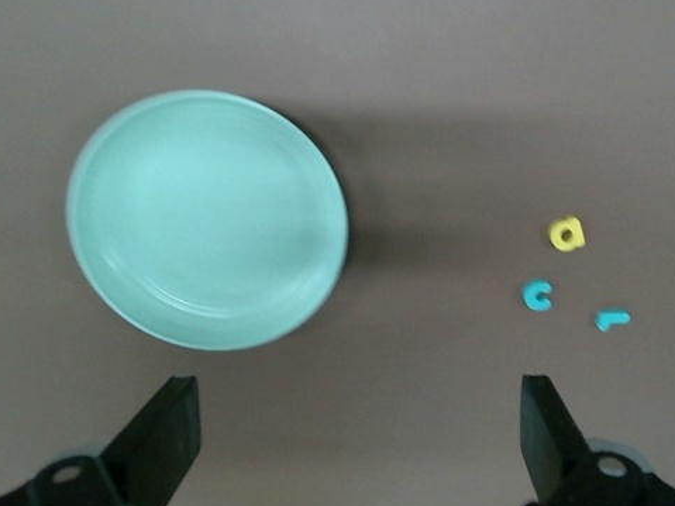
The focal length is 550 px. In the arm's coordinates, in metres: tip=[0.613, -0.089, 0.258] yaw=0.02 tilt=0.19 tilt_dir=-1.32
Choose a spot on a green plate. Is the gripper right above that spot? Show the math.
Green plate: at (206, 219)
Going straight down, the gripper lands at: (367, 170)
Gap right in the image: about -0.124 m
Gap up in the image: about -0.035 m
Image right, in the arm's axes = (cos(yaw), sin(yaw)) = (cos(0.02), sin(0.02)) = (1.000, 0.020)
Image up, in the arm's axes = (-sin(yaw), cos(yaw)) = (-0.020, 1.000)
Move = gap right * image right + gap up * image up = -0.124 * (1.000, 0.020) + (-0.035) * (-0.020, 1.000) = (-0.123, -0.037) m
New position = tip + move = (0.613, -0.089) + (-0.123, -0.037) = (0.490, -0.126) m
Distance to move = sqrt((-0.123)^2 + (-0.037)^2) = 0.128 m
Lined up (within 0.02 m)? 0.128 >= 0.02, so no
